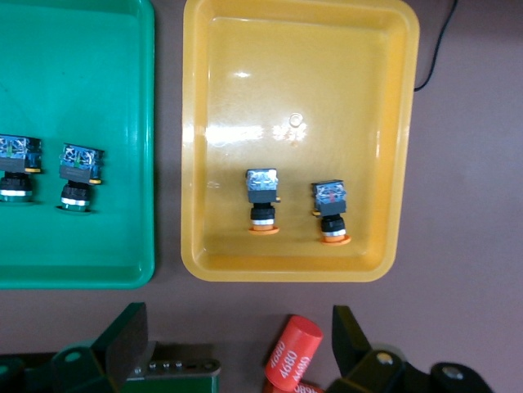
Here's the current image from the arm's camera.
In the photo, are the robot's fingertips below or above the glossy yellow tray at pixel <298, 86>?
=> Below
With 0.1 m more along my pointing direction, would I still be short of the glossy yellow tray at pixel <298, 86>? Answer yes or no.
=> Yes
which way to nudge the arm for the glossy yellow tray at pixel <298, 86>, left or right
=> Right
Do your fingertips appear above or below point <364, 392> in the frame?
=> Above
